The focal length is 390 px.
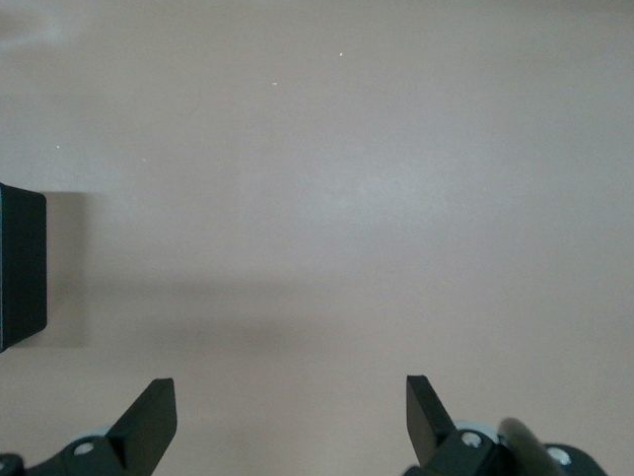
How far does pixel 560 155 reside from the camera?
2.018 feet

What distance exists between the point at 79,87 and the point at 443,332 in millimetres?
702

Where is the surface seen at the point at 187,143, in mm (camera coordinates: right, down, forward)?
(-207, -150, 623)

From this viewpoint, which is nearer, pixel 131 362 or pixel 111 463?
pixel 111 463

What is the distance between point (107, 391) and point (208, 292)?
236 millimetres

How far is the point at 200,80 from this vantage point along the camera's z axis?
0.62 m

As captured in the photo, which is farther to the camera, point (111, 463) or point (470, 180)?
point (470, 180)

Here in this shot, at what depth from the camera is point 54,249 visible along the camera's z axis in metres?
0.63

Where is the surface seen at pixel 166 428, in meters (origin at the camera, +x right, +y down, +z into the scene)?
(-0.054, 0.069, 0.141)

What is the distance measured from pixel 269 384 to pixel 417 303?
271mm

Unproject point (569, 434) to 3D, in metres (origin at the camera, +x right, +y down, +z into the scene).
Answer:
(0.409, 0.319, 0.628)

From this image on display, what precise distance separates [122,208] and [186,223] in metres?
0.11

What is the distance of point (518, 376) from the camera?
626 mm

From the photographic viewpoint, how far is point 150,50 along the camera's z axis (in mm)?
620

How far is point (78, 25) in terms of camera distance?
2.035 feet

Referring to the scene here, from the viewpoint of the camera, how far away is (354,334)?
0.63 metres

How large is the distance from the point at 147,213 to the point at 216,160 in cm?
14.0

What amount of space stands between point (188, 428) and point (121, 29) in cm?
65.1

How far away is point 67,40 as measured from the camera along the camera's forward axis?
0.62 metres

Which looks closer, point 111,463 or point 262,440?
point 111,463

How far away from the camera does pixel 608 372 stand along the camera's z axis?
2.048ft
